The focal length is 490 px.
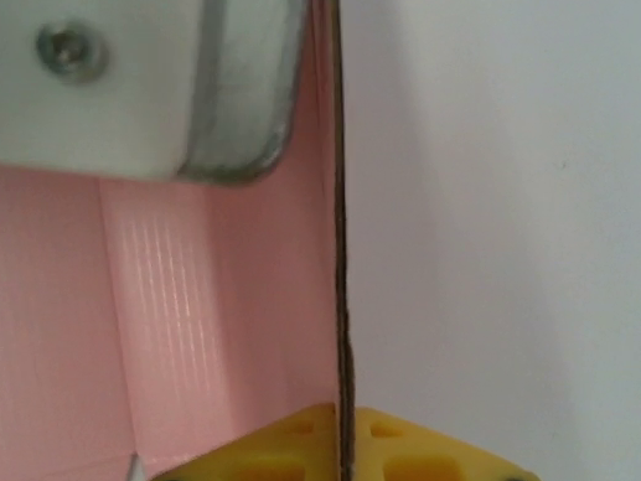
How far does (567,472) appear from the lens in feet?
0.898

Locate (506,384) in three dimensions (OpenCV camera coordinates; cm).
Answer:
(10.1, 7.9, 25.9)

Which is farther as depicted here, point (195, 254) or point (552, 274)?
point (552, 274)

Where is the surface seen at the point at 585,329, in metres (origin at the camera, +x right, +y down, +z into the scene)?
(0.161, 0.054, 0.286)

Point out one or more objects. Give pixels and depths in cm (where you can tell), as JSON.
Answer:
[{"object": "pink panel", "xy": [187, 316], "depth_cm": 21.9}, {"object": "screw", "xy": [63, 50]}]

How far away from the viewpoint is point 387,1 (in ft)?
0.788

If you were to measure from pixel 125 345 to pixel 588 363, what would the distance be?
25.9 cm

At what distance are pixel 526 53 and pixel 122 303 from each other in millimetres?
256

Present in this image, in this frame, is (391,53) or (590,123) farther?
(590,123)

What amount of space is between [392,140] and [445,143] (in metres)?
0.033

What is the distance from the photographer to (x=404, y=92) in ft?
0.793

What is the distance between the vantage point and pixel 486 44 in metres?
0.265

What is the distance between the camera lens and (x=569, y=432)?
0.277 meters

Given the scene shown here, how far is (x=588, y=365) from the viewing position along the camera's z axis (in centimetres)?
28.5

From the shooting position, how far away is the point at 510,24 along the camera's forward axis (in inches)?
10.75

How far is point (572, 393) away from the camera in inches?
10.97

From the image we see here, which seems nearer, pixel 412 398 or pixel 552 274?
pixel 412 398

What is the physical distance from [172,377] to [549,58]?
0.899 feet
